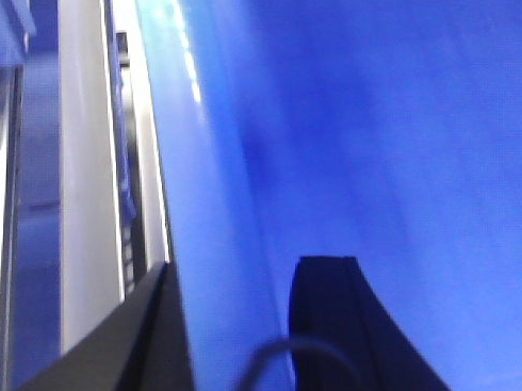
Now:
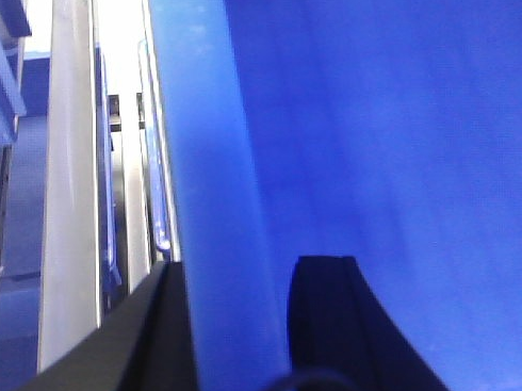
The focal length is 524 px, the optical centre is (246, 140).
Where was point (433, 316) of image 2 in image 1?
[451, 216]
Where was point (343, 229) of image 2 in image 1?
[362, 133]
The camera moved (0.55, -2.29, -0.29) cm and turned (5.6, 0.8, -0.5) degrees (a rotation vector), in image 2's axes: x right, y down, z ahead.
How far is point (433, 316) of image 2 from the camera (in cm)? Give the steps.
Match in image 1: (451, 216)
Lens distortion: small
Without the rotation = (451, 216) rotated by (-5.6, -0.8, 0.5) degrees = (446, 270)
Disparity in y = 270 − 316 = -46 px
Pixels from centre = 270 − 140 = 130 px
Depth = (focal length × move down − pixels from centre × move ahead) / disparity = (524 × (-2.29) − 130 × (-0.29)) / (-46) = (-1199.96 − (-37.7)) / (-46) = -1162.26 / (-46) = 25.3 cm
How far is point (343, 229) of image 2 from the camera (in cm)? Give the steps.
Match in image 1: (362, 133)
Lens distortion: small
Without the rotation = (362, 133) rotated by (-5.6, -0.8, 0.5) degrees = (355, 185)
Disparity in y = 185 − 229 = -44 px
Pixels from centre = 185 − 140 = 45 px
Depth = (focal length × move down − pixels from centre × move ahead) / disparity = (524 × (-2.29) − 45 × (-0.29)) / (-44) = (-1199.96 − (-13.05)) / (-44) = -1186.91 / (-44) = 27.0 cm
